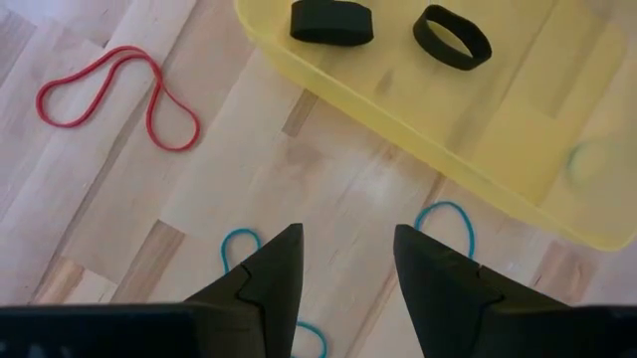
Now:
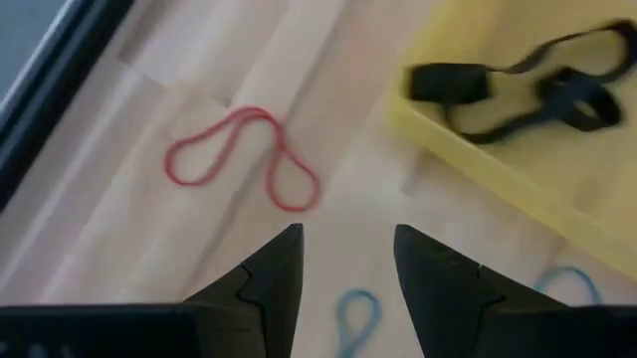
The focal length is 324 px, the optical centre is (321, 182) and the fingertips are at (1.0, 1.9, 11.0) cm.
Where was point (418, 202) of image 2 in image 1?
[299, 141]
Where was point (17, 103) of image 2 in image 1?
out of view
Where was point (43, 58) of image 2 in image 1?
out of view
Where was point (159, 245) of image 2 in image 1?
[34, 190]
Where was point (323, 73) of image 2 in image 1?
[204, 13]
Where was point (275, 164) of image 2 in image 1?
[155, 105]
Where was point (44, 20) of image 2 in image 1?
out of view
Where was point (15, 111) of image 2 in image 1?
out of view
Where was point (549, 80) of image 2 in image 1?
[422, 18]
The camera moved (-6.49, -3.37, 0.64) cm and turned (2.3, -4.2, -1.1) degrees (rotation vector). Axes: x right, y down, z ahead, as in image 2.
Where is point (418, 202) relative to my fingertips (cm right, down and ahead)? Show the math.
Match in image 1: (299, 141)
Lens distortion: small
Without the rotation = (299, 141) rotated by (-2.3, 4.2, 1.1) degrees = (323, 154)
Disparity in x = 323 - 418 = -95 px
Pixels from centre = 323 - 321 = 2 px
Depth = (focal length × move right - pixels from centre × move ahead) / disparity = (324 × (-6.49) - 2 × 0.64) / (-95) = (-2102.76 - 1.28) / (-95) = -2104.04 / (-95) = 22.1 cm
Right of the camera = (x - centre x) × depth / focal length = (418 - 321) × 22.1 / 324 = 6.6 cm
Down from the camera = (y - centre y) × depth / focal length = (202 - 182) × 22.1 / 324 = 1.4 cm
Offset = (right, down, depth) - fingertips = (6.6, 1.4, 22.1) - (1.0, 1.9, 11.0) = (5.6, -0.5, 11.1) cm
Between the fingers? no
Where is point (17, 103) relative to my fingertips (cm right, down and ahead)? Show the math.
Match in image 1: out of view, so can't triangulate
Depth ≈ 20.8 cm
Right of the camera ≈ -19.8 cm
Down from the camera ≈ -5.1 cm
Offset = (right, down, depth) - fingertips = (-19.8, -5.1, 20.8) - (1.0, 1.9, 11.0) = (-20.8, -7.0, 9.8) cm
Between the fingers? no
